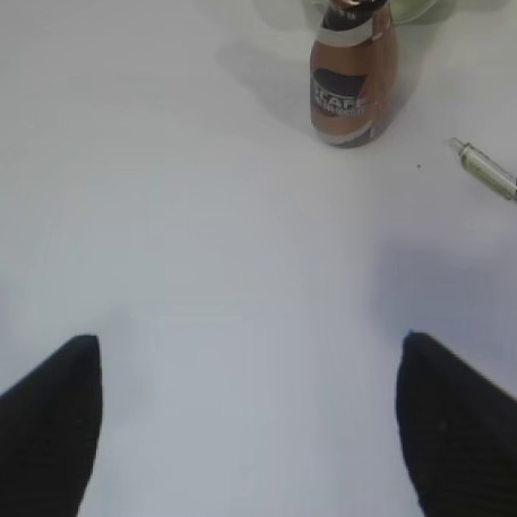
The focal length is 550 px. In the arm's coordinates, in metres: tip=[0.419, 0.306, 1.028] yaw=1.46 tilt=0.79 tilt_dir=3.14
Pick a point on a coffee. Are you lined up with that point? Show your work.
Coffee: at (353, 69)
Spot straight below the gripper: (286, 439)
Gap right in the picture ≈ 0.051 m
Gap up in the picture ≈ 0.212 m
Picture right, in the arm's axes = (cos(yaw), sin(yaw)) = (cos(1.46), sin(1.46)) = (0.111, 0.994)
Picture up, in the arm's axes = (-sin(yaw), cos(yaw)) = (-0.994, 0.111)
Move = gap right * picture right + gap up * picture up = 0.051 * (0.111, 0.994) + 0.212 * (-0.994, 0.111) = (-0.205, 0.074) m
New position = tip + move = (0.419, 0.306) + (-0.205, 0.074) = (0.214, 0.380) m
Distance to move = sqrt((-0.205)^2 + 0.074^2) = 0.218 m
Lined up (within 0.02 m)? 0.218 >= 0.02, so no
